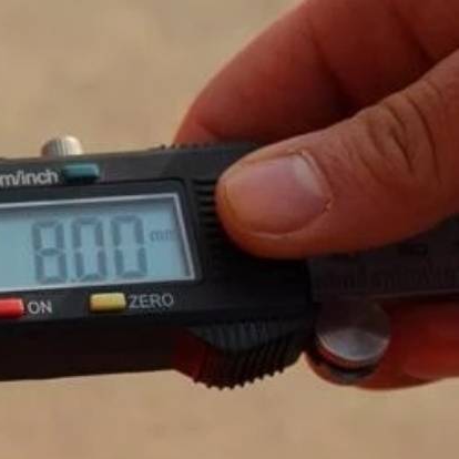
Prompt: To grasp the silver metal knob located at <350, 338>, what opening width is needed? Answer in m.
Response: roughly 0.012 metres

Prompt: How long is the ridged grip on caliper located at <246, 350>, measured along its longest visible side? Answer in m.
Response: roughly 0.020 metres

